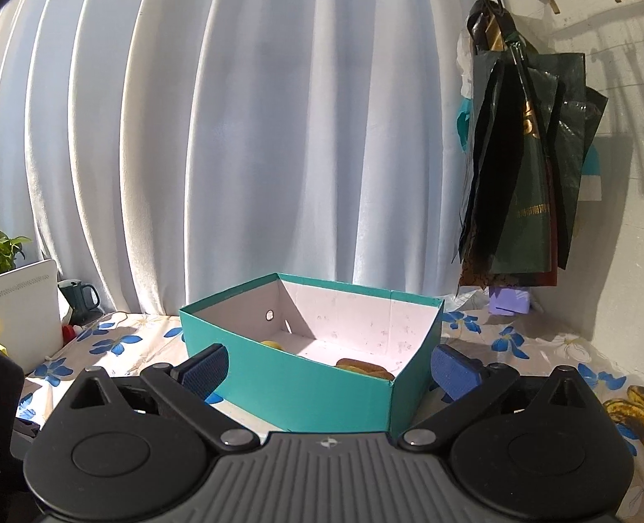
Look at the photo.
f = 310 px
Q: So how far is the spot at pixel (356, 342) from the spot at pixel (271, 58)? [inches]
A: About 21.4 in.
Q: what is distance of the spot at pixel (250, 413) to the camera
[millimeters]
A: About 332 mm.
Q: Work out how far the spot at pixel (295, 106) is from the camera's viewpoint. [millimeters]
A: About 542 mm.
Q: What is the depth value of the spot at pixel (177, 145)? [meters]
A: About 0.528 m.
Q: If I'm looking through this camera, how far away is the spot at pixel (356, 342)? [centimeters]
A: About 47.6 cm.
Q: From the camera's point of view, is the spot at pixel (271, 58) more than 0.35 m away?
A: Yep.
